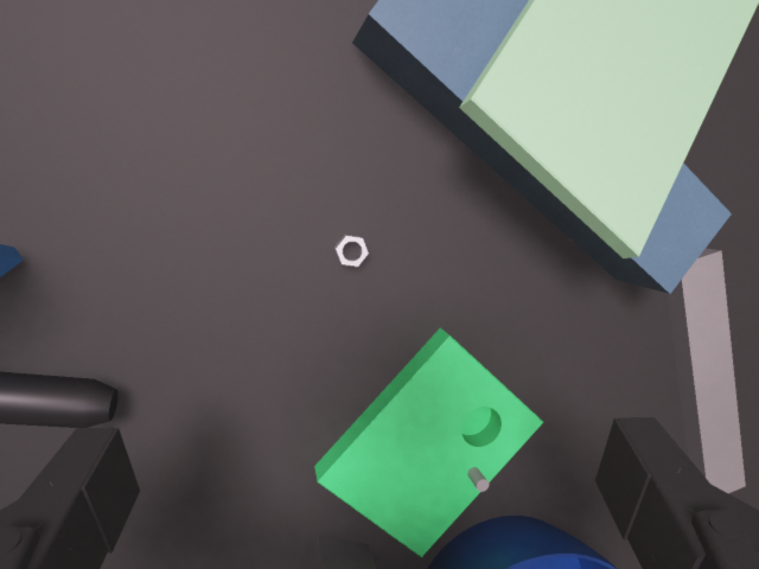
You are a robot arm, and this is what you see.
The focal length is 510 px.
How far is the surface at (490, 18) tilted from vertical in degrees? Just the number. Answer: 90
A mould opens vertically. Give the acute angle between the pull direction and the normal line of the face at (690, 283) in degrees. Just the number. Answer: 0
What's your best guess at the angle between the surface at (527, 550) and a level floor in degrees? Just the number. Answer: 84
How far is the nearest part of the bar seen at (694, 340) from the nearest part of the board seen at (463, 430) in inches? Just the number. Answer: 3
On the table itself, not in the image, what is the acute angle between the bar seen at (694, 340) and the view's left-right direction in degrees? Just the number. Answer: 75
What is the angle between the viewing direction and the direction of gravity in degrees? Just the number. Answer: 16
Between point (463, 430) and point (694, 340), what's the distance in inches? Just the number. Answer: 4
